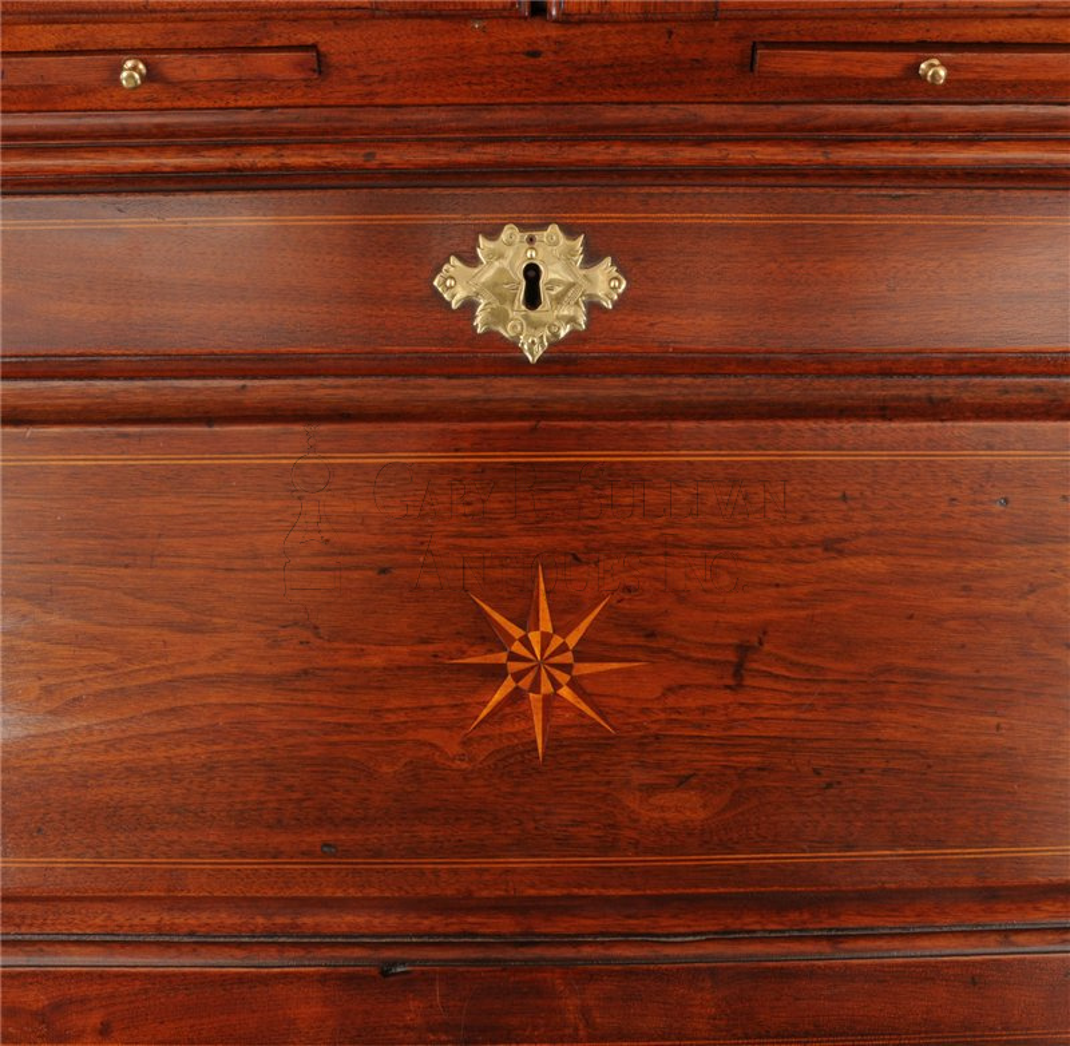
How long is the ornate brass hardware at (530,286) from one end to the other (inches)? Format: JSON
Answer:
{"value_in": 3}
Compute the depth of the ornate brass hardware at (530,286) in camera coordinates. [inches] Format: JSON
Answer:
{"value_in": 20}
